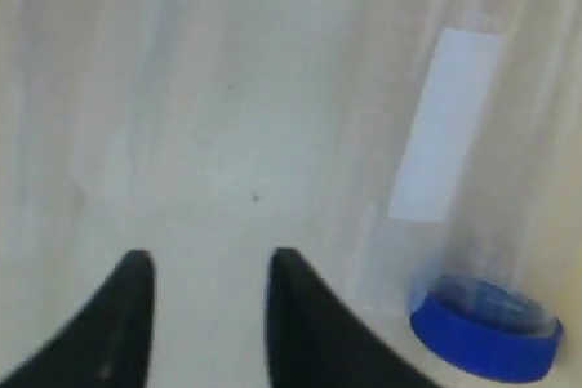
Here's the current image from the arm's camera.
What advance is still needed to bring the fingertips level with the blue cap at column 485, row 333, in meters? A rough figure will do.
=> Roughly 0.03 m
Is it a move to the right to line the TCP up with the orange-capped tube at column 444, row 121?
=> Yep
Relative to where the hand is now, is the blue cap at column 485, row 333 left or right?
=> Right
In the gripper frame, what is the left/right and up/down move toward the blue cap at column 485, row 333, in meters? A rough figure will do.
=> 0.07 m to the right, 0.03 m down
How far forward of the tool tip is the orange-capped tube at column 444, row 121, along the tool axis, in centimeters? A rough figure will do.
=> Roughly 4 cm
